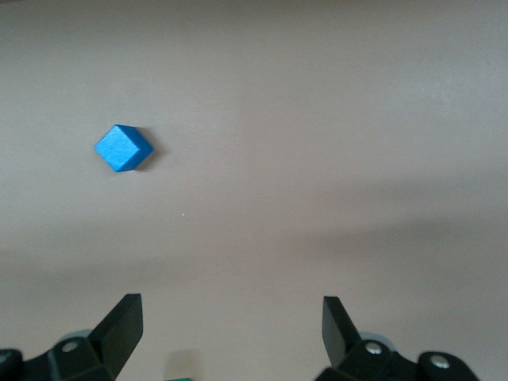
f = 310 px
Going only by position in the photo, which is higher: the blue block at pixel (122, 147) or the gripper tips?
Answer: the blue block at pixel (122, 147)
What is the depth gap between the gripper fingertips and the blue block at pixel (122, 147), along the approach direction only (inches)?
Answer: 11 in
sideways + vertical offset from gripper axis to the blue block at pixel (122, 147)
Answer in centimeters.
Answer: left by 17 cm, up by 9 cm
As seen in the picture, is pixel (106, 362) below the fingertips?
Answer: yes
